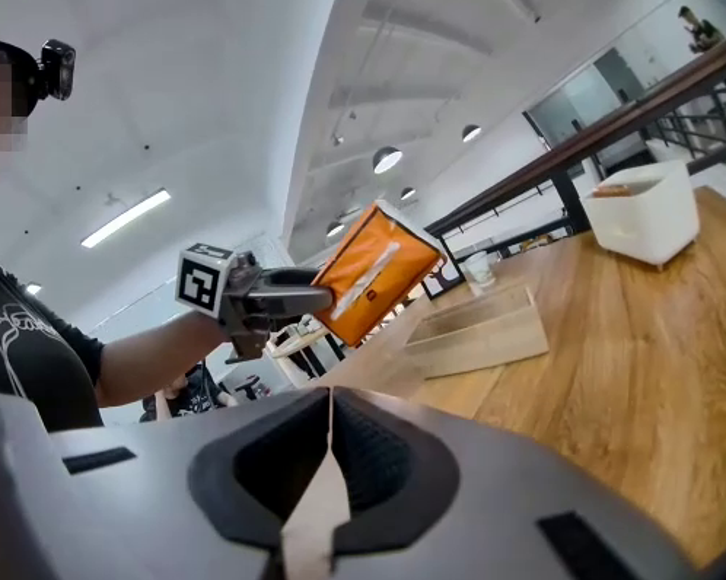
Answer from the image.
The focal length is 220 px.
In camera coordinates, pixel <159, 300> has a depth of 263.7 cm.
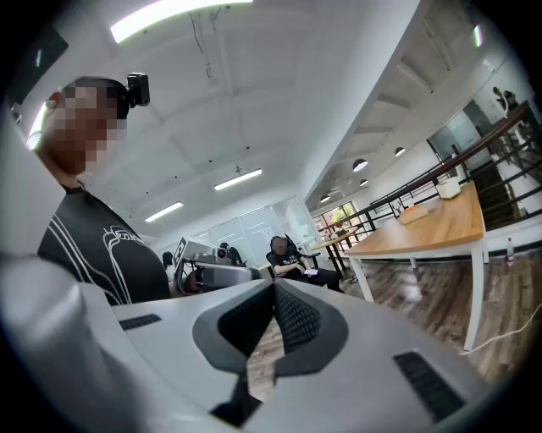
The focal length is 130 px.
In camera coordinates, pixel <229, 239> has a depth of 401.4 cm.
